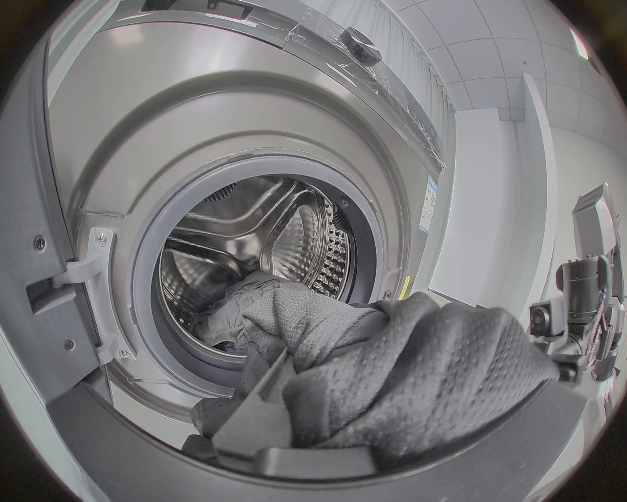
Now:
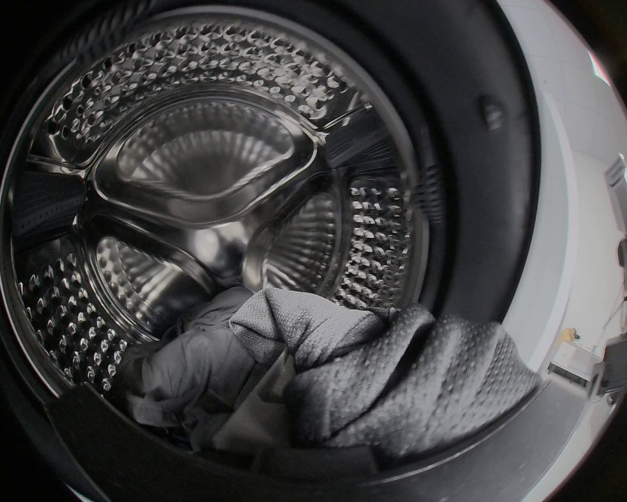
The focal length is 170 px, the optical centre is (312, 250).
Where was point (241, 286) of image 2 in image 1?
[260, 270]
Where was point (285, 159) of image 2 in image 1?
[278, 187]
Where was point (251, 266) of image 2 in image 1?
[264, 259]
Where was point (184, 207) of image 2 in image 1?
[221, 228]
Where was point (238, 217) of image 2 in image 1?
[254, 230]
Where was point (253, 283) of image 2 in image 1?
[266, 269]
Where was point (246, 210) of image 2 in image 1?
[258, 225]
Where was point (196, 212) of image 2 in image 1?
[229, 229]
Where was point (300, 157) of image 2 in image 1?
[288, 185]
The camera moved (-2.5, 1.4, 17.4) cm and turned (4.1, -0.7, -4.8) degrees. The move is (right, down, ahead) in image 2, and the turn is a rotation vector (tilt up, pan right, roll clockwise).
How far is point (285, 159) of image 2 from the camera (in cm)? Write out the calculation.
In image 1: (278, 187)
Lens distortion: too large to triangulate
Estimated depth: about 26.5 cm
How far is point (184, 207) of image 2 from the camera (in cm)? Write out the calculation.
In image 1: (221, 228)
Lens distortion: too large to triangulate
Estimated depth: about 19.8 cm
